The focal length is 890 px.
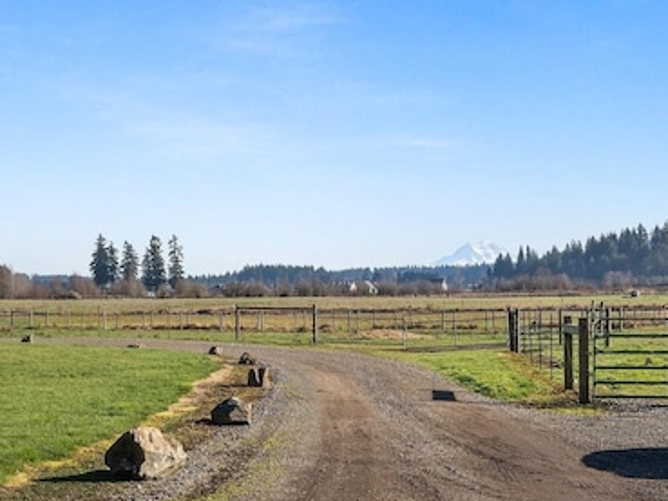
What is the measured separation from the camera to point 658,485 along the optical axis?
1029 cm

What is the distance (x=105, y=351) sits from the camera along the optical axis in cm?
3396

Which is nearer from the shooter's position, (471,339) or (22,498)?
(22,498)

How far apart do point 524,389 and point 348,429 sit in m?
6.67

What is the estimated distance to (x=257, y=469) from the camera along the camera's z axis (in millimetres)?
11625

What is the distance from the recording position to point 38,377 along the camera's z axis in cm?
2362

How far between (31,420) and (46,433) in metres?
1.60

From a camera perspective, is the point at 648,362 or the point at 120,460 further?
the point at 648,362

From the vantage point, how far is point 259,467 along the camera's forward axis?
1175 centimetres

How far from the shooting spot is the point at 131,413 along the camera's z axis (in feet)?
55.5

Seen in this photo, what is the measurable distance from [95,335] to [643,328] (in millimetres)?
31495

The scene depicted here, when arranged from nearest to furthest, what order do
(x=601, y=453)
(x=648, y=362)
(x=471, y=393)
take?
(x=601, y=453) < (x=471, y=393) < (x=648, y=362)

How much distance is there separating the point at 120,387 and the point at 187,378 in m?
2.94

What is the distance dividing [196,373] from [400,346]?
15493 mm

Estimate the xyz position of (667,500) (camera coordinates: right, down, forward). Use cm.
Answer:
(358, 269, 955)

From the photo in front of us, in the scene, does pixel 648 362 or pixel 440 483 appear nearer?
pixel 440 483

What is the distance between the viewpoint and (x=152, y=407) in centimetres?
1784

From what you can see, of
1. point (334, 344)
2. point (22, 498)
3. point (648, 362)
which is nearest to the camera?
point (22, 498)

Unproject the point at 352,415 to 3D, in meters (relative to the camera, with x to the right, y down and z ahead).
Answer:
(0.34, 3.12, 16.83)

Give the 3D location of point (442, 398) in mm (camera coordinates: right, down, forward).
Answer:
(2332, 3196, 19121)

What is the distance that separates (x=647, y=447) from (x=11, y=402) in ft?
39.8

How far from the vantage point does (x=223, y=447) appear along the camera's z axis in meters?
13.5

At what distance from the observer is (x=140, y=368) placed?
26.4m
